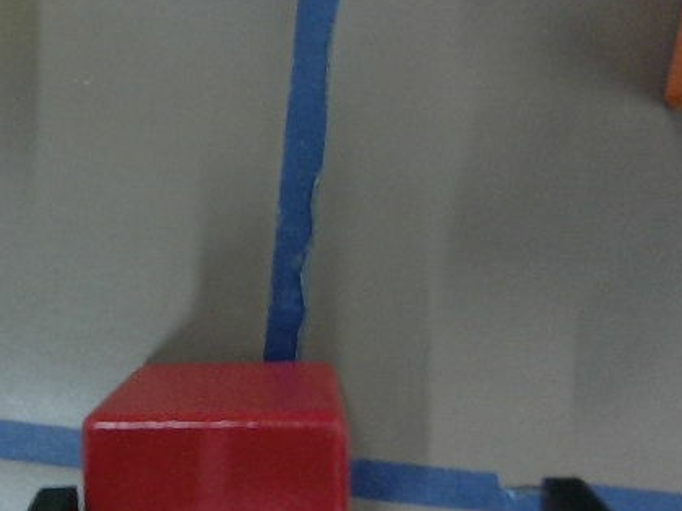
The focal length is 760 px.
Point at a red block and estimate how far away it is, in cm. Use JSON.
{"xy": [216, 463], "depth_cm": 13.8}
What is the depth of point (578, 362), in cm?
18.0
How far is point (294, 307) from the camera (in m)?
0.185
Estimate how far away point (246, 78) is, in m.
0.185
